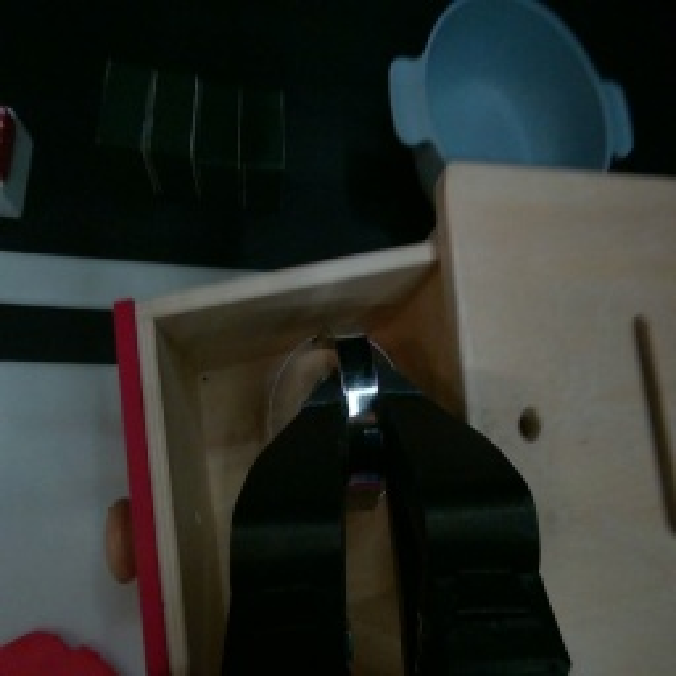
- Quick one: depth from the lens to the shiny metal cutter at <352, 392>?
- 5 in
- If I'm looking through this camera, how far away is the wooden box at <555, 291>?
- 6 in
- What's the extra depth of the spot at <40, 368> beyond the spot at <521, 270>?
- 2 in
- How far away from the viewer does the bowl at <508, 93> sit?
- 10 in
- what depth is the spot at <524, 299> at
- 5 in
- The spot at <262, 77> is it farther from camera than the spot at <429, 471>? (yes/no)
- Yes
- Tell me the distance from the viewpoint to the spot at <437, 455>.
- 4 in
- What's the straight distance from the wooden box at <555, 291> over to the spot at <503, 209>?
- 1 in
